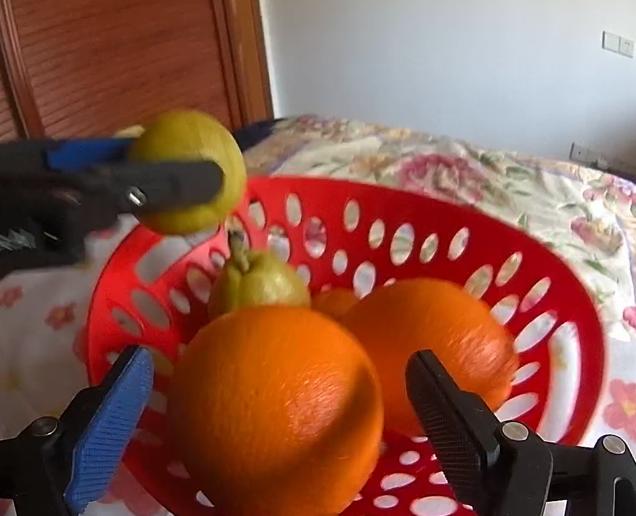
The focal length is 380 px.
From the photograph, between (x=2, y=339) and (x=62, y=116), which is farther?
(x=62, y=116)

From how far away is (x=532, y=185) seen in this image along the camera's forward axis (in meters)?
0.951

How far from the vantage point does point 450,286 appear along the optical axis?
171mm

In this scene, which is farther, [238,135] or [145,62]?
[238,135]

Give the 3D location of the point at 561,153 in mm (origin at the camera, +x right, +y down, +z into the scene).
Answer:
(1261, -517, 1612)

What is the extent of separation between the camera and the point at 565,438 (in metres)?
0.101

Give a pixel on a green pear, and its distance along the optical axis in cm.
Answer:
(259,283), 19.4 cm

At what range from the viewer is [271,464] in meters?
0.094

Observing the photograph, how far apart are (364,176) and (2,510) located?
40.57 inches

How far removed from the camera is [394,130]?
4.174ft

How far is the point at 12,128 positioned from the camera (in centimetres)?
61.2

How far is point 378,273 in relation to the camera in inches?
10.55

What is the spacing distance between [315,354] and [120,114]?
961 mm

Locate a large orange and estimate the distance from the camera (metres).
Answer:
(277, 419), 0.099 metres

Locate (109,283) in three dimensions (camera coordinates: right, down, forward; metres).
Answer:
(-0.107, 0.014, 0.175)

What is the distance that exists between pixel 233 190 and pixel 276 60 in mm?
2240

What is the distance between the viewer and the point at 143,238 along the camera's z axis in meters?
0.202

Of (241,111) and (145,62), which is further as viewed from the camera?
(241,111)

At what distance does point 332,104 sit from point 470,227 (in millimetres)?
2060
